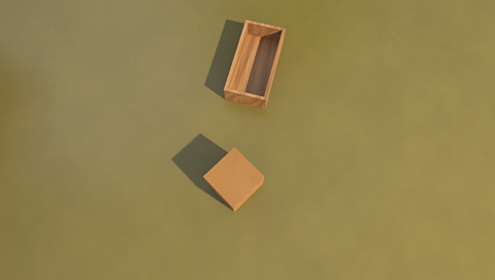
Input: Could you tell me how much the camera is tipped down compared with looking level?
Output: 72 degrees
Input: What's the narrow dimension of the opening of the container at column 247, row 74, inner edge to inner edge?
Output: 3.7 cm
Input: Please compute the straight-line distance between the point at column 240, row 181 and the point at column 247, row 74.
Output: 12.5 cm
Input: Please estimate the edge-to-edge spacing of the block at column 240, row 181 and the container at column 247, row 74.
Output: 5.7 cm
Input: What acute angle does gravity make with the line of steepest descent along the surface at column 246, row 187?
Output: 89 degrees
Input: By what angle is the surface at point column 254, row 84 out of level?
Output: 0 degrees
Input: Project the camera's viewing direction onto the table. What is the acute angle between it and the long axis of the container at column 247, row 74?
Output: 15 degrees
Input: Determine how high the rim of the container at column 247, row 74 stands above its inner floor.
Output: 2.0 cm
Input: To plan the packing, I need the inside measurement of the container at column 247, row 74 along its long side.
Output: 7.8 cm
